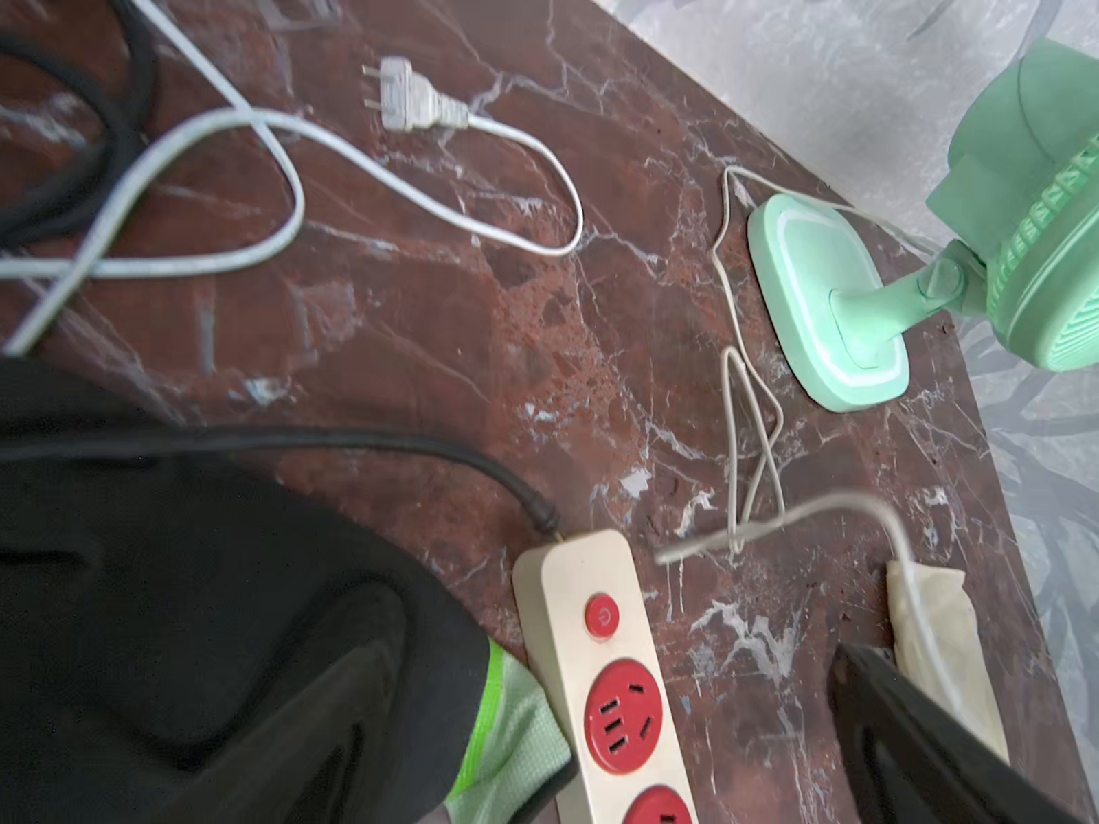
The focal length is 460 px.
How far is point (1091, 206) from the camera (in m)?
0.222
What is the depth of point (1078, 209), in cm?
22.7
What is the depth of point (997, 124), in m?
0.305
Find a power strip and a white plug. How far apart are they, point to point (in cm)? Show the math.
Power strip: at (586, 627), depth ≈ 18.5 cm
White plug: at (412, 104), depth ≈ 22.9 cm
Difference across the image ≈ 24.0 cm
Depth difference = 22.9 − 18.5 = 4.4 cm
Total distance = √(difference across the image² + depth difference²) = √(24.0² + 4.4²) = 24.4 cm
